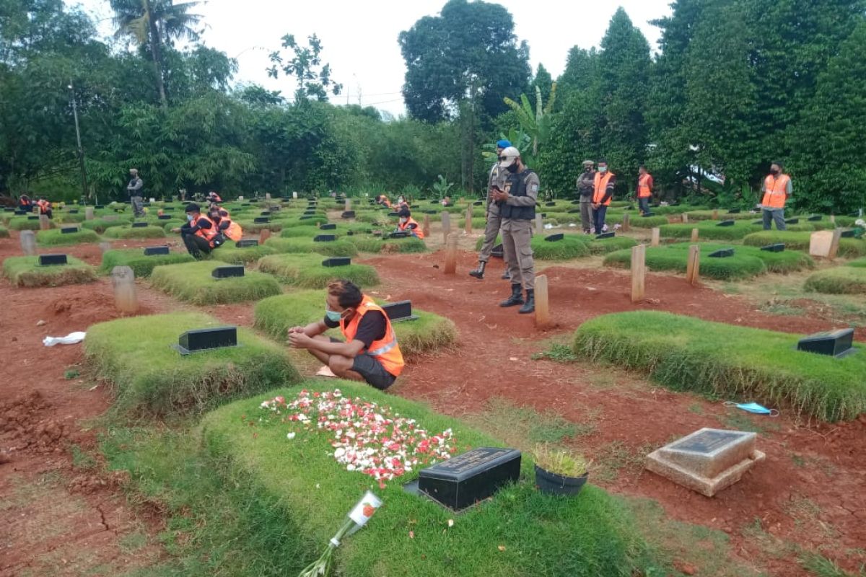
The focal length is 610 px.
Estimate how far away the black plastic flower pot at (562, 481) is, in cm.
288.7
